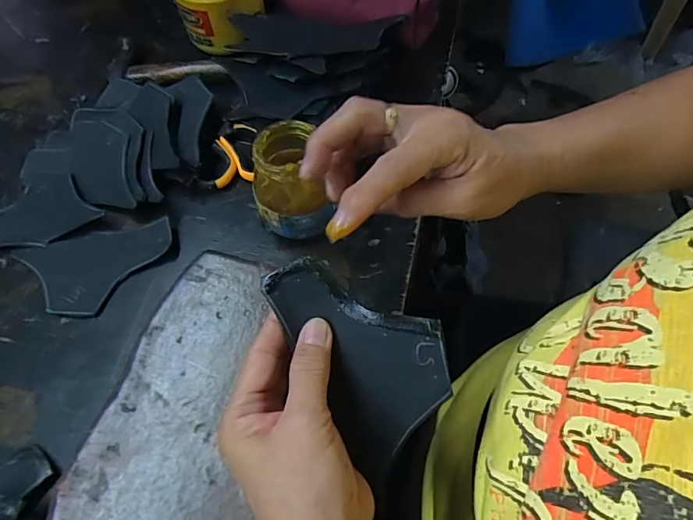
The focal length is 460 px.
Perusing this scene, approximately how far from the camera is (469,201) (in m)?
0.26

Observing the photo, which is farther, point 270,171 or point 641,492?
point 270,171

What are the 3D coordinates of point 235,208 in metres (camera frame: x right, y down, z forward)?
(-0.103, -0.048, 0.424)

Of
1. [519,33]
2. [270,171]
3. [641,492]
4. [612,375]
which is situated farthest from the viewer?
[519,33]

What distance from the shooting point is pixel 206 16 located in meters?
0.49

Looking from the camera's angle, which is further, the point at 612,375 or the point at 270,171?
the point at 270,171

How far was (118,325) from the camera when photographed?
368 mm

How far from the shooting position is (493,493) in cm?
24.9

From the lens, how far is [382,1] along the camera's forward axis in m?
0.49

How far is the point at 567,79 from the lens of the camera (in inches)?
59.46

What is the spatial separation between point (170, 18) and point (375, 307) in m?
0.48

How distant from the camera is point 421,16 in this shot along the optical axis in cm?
49.0

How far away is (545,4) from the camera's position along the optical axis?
158.5 cm

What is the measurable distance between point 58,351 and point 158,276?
0.306 feet

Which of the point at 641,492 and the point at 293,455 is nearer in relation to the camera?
the point at 641,492

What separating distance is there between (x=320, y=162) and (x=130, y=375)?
0.21 meters

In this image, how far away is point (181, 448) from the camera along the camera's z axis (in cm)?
29.6

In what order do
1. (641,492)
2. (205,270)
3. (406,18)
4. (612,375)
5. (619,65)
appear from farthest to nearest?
(619,65), (406,18), (205,270), (612,375), (641,492)

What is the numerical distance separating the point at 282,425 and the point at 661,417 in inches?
6.19

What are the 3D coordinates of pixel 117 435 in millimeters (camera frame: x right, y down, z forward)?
(-152, 116, 302)

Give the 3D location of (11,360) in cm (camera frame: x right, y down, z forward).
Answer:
(-26.4, 7.9, 35.8)

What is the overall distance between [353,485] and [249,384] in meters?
0.07

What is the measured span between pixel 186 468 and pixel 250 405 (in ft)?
0.31
